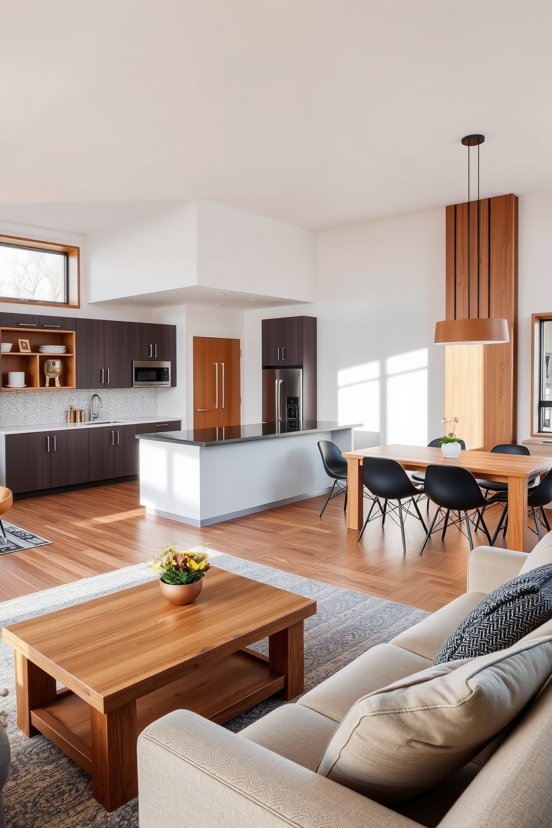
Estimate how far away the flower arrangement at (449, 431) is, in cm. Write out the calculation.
Endpoints: (450, 417), (450, 442)
True size: about 22.4 cm
Size in the image = 442 - 417 = 25 px
Focal length: about 580 px
Distance from the camera = focal length * true size / size in the image = 580 * 22.4 / 25 = 519.7 cm
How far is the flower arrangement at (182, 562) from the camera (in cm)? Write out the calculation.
Endpoints: (148, 564), (210, 564)
True size: about 26.1 cm
Size in the image = 210 - 148 = 62 px
Distance from the camera = focal length * true size / size in the image = 580 * 26.1 / 62 = 244.2 cm
